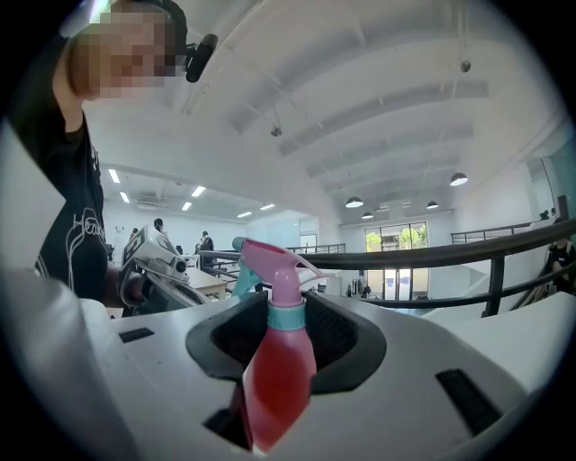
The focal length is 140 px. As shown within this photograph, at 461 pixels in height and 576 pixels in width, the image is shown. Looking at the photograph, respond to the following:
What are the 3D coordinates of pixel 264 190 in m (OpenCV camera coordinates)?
(-0.629, -1.010, 3.418)

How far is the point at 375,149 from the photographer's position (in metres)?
3.433

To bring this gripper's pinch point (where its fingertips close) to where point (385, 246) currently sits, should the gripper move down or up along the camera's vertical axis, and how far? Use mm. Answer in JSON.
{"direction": "down", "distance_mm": 746}

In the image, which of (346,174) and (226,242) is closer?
(346,174)

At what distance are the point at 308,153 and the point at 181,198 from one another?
572.8 cm

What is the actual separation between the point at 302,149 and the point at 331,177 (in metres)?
1.863

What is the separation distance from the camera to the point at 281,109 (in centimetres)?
227.6

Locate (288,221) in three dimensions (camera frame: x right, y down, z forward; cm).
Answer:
(0.1, -33.4, 609.9)

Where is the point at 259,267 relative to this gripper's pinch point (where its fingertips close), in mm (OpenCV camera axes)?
(-18, -20, 7)

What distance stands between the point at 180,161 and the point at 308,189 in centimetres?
398.1

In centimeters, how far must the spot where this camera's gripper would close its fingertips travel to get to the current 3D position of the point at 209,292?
125.6

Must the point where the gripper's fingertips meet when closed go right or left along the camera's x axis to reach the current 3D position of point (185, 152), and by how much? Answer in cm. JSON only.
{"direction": "left", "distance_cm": 189.2}

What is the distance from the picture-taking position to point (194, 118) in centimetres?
193.1

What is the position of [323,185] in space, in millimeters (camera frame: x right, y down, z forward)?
(1487, -1877, 5502)

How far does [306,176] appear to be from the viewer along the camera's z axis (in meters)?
4.741

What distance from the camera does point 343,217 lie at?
6.477m

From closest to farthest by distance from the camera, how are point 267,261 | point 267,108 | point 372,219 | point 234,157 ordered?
1. point 267,261
2. point 267,108
3. point 234,157
4. point 372,219

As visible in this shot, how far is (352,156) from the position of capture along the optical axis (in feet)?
12.703

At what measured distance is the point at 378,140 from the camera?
120.64 inches

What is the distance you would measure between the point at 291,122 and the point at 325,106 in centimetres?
85.2

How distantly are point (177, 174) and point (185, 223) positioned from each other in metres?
4.526

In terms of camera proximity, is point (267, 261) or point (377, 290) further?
point (377, 290)

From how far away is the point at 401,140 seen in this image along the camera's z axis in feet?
9.261

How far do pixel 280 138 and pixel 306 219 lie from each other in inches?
138.03

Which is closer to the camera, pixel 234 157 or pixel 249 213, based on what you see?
pixel 234 157

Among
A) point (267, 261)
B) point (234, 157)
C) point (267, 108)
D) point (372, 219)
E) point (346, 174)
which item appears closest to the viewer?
point (267, 261)

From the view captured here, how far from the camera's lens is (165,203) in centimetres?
476.7
